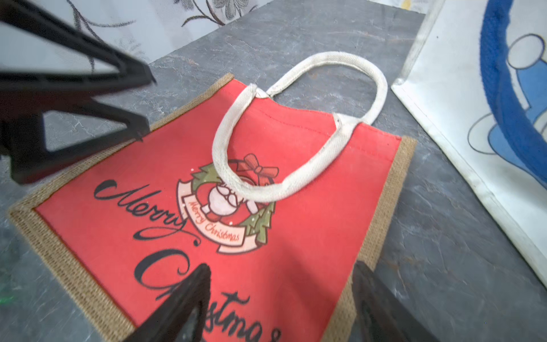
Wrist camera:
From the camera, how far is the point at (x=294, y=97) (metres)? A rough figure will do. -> 0.28 metres.
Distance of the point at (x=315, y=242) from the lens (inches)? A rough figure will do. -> 7 inches.
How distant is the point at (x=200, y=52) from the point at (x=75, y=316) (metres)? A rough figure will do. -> 0.40 metres.
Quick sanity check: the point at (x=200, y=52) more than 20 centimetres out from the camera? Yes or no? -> Yes.
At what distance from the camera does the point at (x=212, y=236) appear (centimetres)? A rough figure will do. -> 18 centimetres.
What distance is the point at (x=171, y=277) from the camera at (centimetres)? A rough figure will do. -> 16 centimetres.
